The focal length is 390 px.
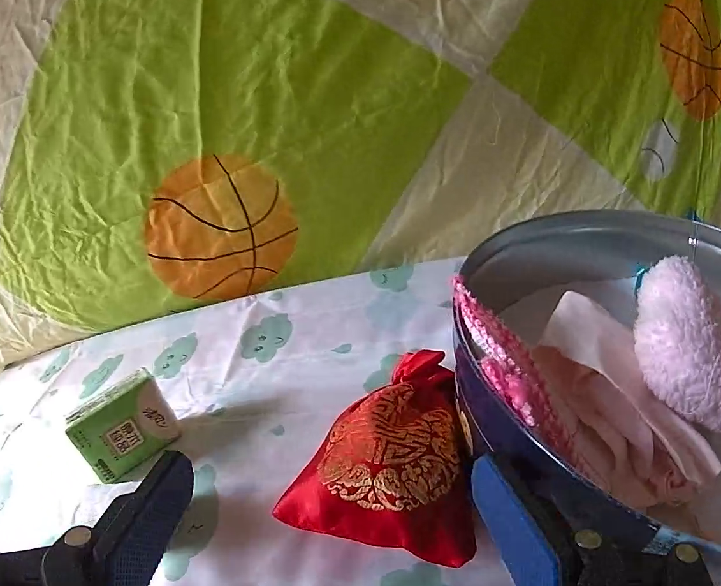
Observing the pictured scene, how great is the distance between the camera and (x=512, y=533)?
0.08 m

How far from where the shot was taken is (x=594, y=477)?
105 mm

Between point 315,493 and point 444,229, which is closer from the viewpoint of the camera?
point 315,493

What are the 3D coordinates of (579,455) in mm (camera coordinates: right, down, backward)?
(76, 52, -110)

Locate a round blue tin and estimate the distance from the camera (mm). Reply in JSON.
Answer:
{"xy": [486, 419], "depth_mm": 124}

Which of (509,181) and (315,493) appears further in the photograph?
(509,181)

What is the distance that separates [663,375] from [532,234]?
0.511ft

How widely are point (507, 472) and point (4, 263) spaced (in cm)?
51.0

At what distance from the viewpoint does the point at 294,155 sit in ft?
1.00

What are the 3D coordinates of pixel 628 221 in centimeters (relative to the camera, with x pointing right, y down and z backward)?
(20.9, -6.3, -25.2)

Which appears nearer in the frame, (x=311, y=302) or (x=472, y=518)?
(x=472, y=518)

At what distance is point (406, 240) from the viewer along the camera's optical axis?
37.3 centimetres

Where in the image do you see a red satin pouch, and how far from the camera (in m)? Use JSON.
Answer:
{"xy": [391, 464], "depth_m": 0.139}

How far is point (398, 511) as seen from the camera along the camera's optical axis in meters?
0.13

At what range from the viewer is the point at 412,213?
1.171 feet

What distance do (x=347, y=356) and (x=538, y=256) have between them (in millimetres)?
158

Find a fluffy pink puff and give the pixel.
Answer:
(690, 343)

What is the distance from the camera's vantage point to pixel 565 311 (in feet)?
0.49

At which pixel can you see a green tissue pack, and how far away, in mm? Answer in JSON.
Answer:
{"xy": [123, 426], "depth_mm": 195}

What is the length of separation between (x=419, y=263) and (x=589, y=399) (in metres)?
0.26

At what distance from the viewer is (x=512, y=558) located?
0.07 metres
